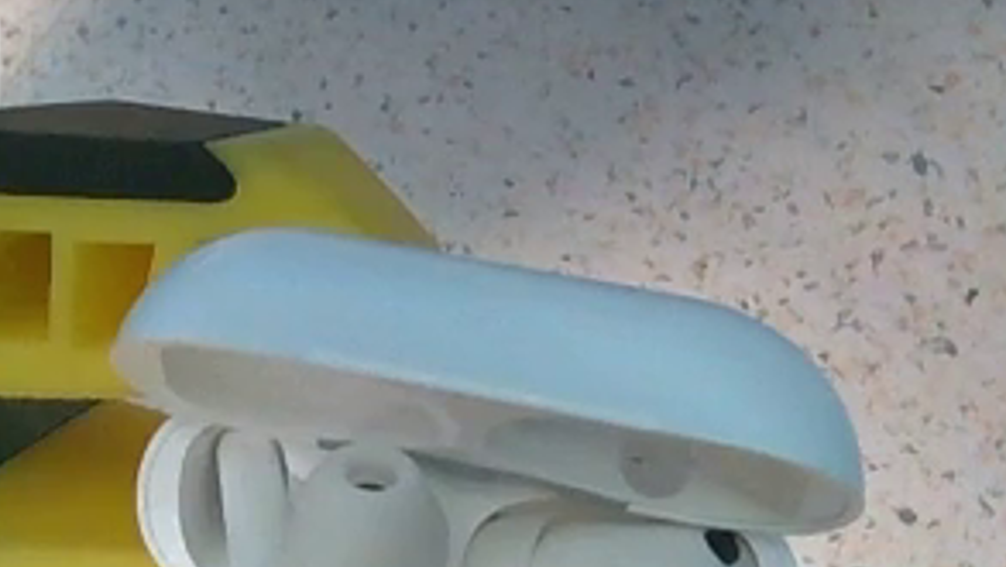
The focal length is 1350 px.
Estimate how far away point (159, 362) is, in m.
0.108
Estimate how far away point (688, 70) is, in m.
0.308
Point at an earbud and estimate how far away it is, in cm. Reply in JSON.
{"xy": [338, 551], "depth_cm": 11.2}
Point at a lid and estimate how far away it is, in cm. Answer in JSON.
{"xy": [657, 403], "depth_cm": 9.7}
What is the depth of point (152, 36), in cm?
38.4
